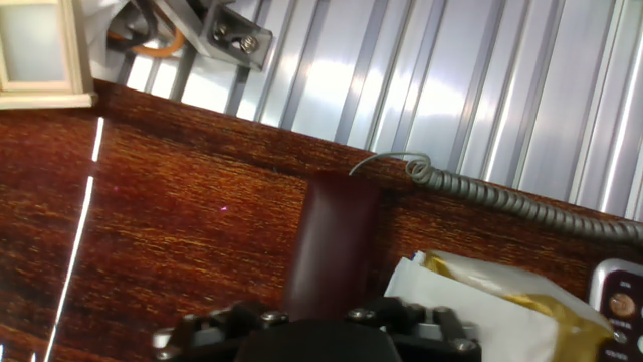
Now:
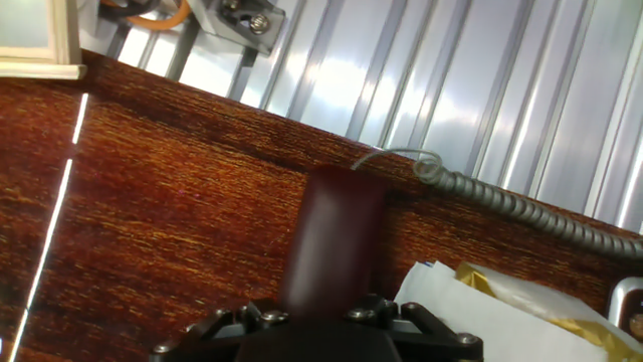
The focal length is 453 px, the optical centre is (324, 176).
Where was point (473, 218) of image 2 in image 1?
[458, 210]
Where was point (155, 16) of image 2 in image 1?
[157, 45]
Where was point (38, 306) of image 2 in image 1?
[68, 307]
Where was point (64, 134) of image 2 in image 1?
[83, 154]
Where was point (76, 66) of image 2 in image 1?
[89, 95]
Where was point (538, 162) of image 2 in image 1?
[518, 154]
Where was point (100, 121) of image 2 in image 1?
[113, 141]
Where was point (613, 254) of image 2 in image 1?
[595, 238]
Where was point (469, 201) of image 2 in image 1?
[455, 196]
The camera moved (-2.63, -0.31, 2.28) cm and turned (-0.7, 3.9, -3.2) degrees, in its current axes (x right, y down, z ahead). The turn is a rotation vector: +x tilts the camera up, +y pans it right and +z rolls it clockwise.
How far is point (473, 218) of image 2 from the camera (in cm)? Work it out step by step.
In image 1: (458, 210)
Lens distortion: small
With the camera's turn undone = (458, 210) rotated by (0.7, -3.9, 3.2) degrees = (423, 210)
Shift in x = 423 − 473 = -50 px
Pixels from centre = 423 − 324 = 99 px
Depth = (focal length × move right − pixels from centre × move ahead) ÷ shift = (453 × (-2.63) − 99 × 2.28) ÷ (-50) = (-1191.39 − 225.72) ÷ (-50) = -1417.11 ÷ (-50) = 28.3 cm
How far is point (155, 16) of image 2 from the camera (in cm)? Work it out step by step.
In image 1: (157, 45)
Lens distortion: small
With the camera's turn undone = (157, 45) rotated by (0.7, -3.9, 3.2) degrees = (128, 25)
Shift in x = 128 − 155 = -27 px
Pixels from centre = 128 − 324 = -196 px
Depth = (focal length × move right − pixels from centre × move ahead) ÷ shift = (453 × (-2.63) − (-196) × 2.28) ÷ (-27) = (-1191.39 − (-446.88)) ÷ (-27) = -744.51 ÷ (-27) = 27.6 cm
